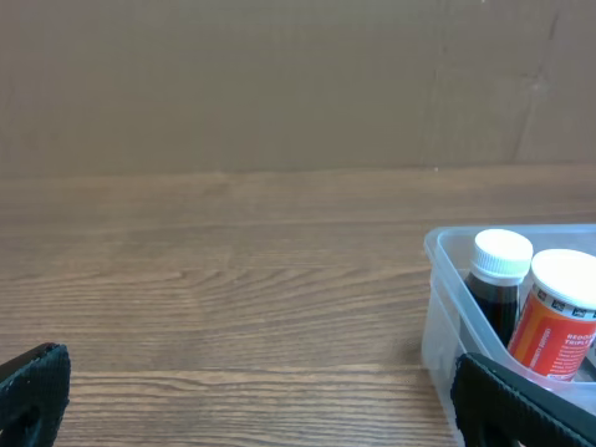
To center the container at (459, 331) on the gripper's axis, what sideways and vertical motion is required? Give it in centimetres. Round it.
right by 11 and down by 8

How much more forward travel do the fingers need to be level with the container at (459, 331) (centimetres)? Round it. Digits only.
11

